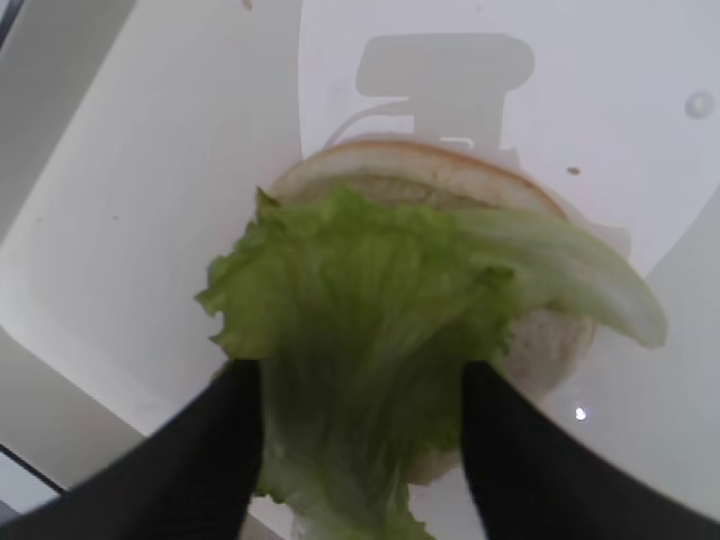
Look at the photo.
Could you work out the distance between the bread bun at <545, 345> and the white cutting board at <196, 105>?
Looks like 0.104 meters.
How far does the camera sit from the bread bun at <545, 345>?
The bread bun at <545, 345> sits about 0.130 meters away.
